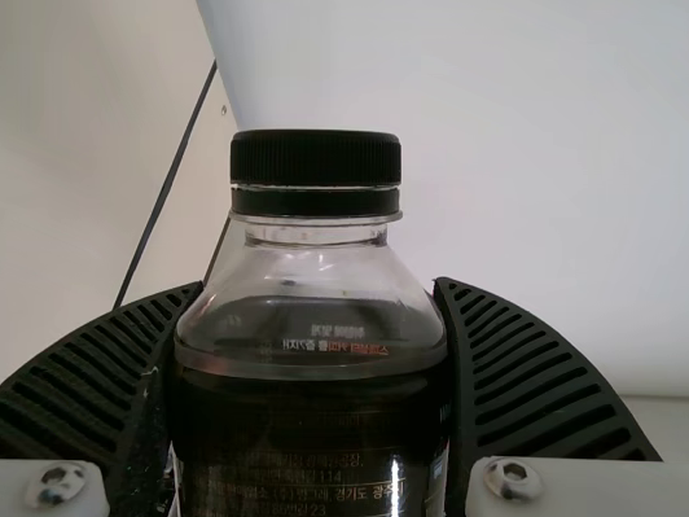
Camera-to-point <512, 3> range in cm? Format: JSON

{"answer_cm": 49.8}

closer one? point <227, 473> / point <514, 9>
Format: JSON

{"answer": "point <227, 473>"}

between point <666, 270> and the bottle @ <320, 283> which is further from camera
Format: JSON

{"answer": "point <666, 270>"}

